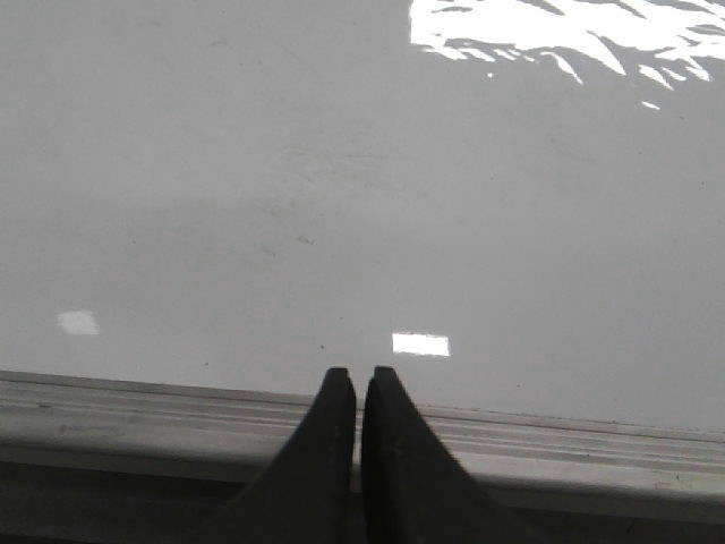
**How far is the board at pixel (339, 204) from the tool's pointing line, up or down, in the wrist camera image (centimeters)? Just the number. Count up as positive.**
+2.2

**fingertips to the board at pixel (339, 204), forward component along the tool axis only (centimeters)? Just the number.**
7.7

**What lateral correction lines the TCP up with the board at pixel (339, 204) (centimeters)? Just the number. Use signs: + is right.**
-0.6

